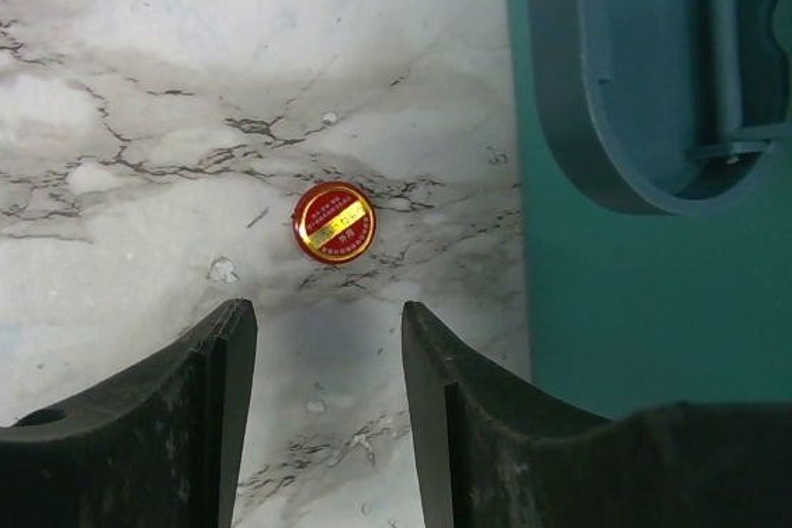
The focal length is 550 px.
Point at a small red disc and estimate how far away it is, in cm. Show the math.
Pixel: (334, 219)
Endpoints: (292, 222), (375, 222)
Span in the image = 375 - 292 = 83 px
Physical span ≈ 2.6 cm
Distance = focal length · physical span / span in the image = 550 · 2.6 / 83 = 17.2 cm
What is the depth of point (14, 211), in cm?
16.9
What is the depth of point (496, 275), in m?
0.19
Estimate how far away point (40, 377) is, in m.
0.17
